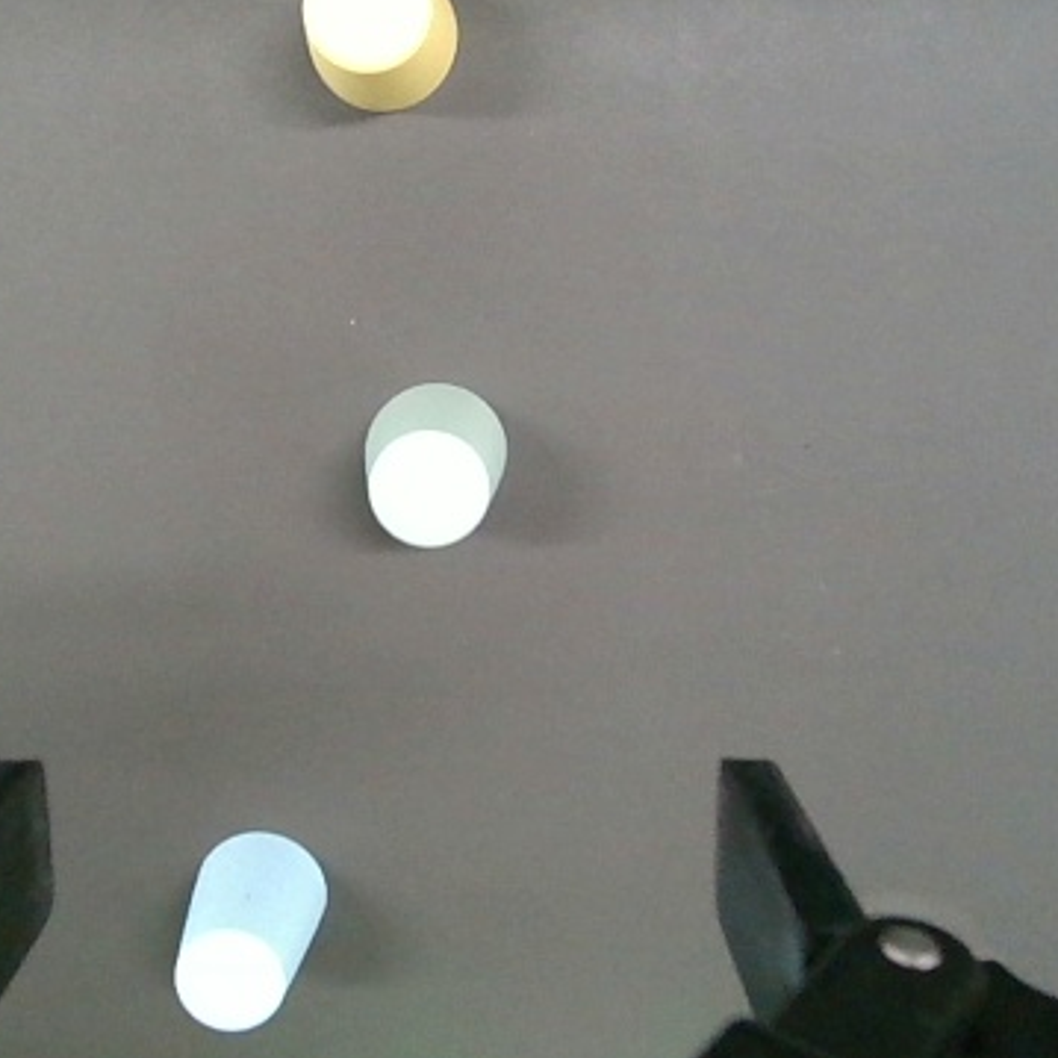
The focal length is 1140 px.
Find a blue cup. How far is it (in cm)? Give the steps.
Location: (254, 929)
Edges: (205, 1023), (284, 839)
Apparent span = sqrt((284 - 205)^2 + (1023 - 839)^2) = 200 px
Real span ≈ 10.3 cm
Depth = focal length * real span / apparent span = 1140 * 10.3 / 200 = 58.7 cm
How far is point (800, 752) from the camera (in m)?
0.638
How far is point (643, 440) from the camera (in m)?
0.613
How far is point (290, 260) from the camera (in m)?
0.605
